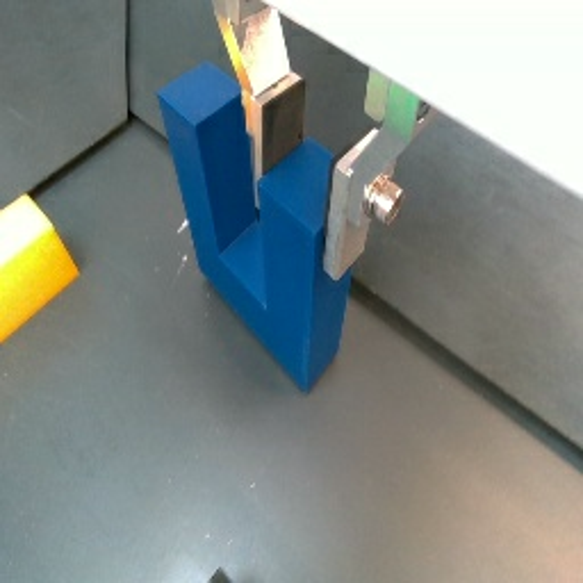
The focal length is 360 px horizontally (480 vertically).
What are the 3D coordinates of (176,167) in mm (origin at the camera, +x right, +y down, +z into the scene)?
(-62, -55, 205)

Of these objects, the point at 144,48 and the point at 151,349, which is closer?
the point at 151,349

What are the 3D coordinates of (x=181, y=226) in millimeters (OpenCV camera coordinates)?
(-80, -39, 275)

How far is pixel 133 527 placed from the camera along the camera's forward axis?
176mm

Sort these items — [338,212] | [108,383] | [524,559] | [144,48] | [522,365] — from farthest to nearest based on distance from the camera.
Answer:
[144,48] → [108,383] → [522,365] → [524,559] → [338,212]

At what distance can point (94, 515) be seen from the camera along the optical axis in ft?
0.587

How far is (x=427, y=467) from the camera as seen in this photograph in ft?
0.613

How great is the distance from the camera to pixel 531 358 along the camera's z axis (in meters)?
0.190

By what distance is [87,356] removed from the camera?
0.222m

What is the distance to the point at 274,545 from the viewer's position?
171mm

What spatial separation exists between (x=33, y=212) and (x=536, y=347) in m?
0.307

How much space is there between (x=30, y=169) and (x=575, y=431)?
394 mm

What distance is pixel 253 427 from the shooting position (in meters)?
0.199

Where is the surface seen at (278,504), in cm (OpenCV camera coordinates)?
(-0.3, 8.0, 18.0)

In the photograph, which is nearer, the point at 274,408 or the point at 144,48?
the point at 274,408

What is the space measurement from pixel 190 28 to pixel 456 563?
33.7 cm

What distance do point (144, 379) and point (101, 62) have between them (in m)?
0.238

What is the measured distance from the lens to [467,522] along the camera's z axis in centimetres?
17.4

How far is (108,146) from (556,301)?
350mm

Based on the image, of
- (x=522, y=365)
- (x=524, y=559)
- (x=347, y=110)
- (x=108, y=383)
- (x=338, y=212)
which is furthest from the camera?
(x=347, y=110)

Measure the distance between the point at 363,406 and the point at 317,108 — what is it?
0.501 ft

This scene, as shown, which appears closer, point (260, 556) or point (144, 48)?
point (260, 556)

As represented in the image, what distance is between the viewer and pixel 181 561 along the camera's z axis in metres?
0.169
